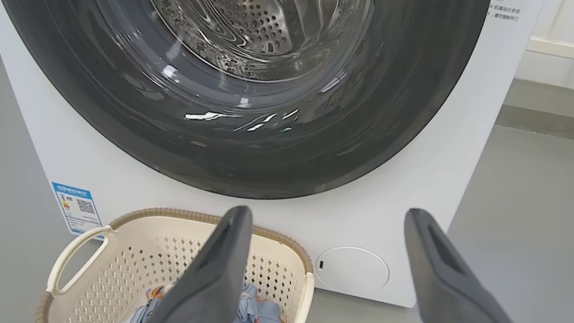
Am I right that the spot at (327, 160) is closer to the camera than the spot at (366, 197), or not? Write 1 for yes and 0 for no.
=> 1
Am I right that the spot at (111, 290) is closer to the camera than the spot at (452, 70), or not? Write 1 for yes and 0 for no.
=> 0
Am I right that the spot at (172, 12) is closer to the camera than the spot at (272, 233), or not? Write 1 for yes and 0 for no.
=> 1
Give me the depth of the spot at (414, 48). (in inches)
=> 12.5
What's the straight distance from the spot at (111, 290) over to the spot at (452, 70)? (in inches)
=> 19.3
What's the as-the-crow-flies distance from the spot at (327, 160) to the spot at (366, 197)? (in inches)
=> 3.9
